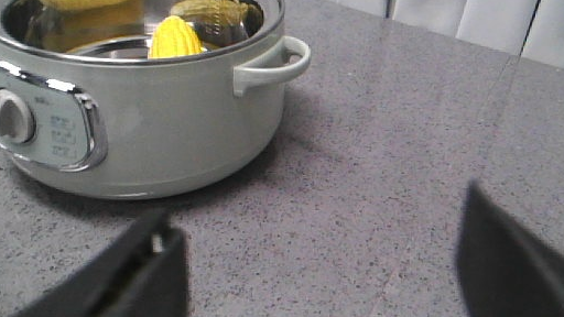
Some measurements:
How far ahead of your fingertips is the pot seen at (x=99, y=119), counting only the way the gripper faces? A rough figure will do. Write numbers in words.
Answer:
Twenty-three centimetres
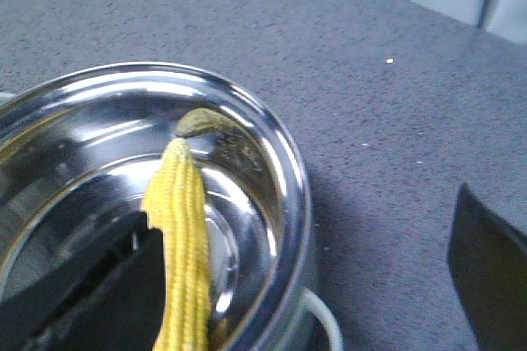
How far ahead of your fingertips is the pot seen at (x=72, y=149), counting only the way the gripper faces? A rough figure will do. Write numbers in words.
Answer:
Twenty-two centimetres
